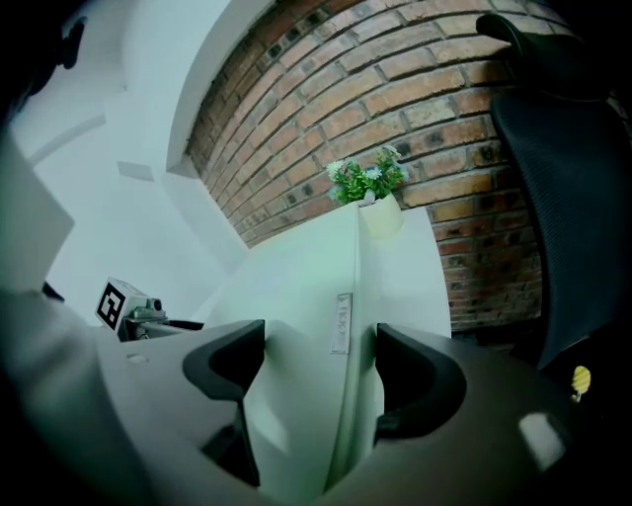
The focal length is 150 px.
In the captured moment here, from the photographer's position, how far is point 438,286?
0.536 ft

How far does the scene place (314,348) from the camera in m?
0.075

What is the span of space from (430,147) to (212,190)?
36.59 inches

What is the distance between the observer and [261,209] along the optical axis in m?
0.599

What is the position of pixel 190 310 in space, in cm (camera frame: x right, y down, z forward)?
(-67.5, 31.7, 61.1)

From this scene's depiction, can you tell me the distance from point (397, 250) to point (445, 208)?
0.204m

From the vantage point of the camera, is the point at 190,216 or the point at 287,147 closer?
the point at 287,147

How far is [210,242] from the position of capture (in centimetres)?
71.4

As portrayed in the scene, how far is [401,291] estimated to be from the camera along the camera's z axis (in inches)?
7.61

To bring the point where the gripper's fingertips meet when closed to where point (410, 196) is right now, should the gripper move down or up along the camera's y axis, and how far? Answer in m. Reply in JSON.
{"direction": "up", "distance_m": 0.189}

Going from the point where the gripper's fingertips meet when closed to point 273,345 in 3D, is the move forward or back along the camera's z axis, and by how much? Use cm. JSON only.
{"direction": "back", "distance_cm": 1.8}

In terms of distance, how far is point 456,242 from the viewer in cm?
32.7

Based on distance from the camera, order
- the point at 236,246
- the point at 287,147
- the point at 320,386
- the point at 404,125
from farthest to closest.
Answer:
the point at 236,246 → the point at 287,147 → the point at 404,125 → the point at 320,386

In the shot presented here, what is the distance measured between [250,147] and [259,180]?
0.122 metres

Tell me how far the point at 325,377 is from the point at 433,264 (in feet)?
0.717

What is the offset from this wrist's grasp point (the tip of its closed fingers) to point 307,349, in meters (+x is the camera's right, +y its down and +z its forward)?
(0.001, 0.004, -0.030)

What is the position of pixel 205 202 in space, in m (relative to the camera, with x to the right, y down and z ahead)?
(-0.628, -0.272, 0.697)

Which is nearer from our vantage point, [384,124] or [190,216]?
[384,124]

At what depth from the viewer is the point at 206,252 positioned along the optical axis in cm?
69.7

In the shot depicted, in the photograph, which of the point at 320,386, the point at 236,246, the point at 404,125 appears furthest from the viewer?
the point at 236,246

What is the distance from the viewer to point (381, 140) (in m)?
0.280

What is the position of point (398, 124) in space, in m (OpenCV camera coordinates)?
(0.173, -0.274, 0.241)

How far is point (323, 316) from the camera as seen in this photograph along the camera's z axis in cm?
8.5

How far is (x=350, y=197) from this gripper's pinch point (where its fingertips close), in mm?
273

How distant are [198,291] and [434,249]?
0.960 metres

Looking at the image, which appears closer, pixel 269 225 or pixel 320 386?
pixel 320 386

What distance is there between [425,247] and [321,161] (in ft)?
1.092
